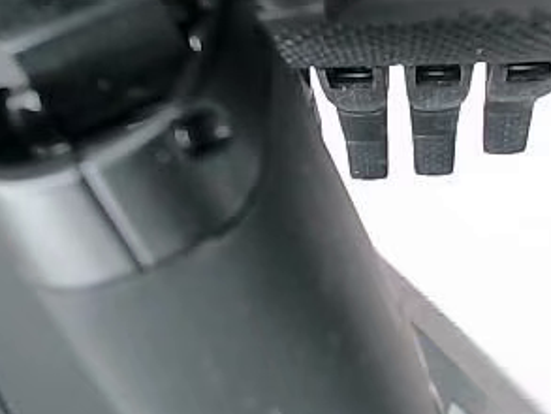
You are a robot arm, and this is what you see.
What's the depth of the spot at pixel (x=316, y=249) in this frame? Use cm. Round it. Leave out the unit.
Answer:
7
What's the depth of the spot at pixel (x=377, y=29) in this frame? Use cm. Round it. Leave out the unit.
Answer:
8
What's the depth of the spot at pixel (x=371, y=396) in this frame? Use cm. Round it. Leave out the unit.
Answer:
7
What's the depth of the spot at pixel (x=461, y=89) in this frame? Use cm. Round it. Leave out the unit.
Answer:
12
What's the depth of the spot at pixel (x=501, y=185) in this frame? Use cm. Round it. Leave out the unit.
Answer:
56
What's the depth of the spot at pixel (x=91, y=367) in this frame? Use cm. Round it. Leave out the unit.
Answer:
7
